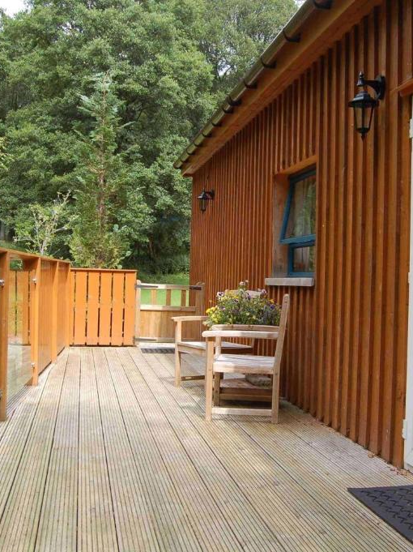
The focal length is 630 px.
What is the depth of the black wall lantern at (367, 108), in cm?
353.9
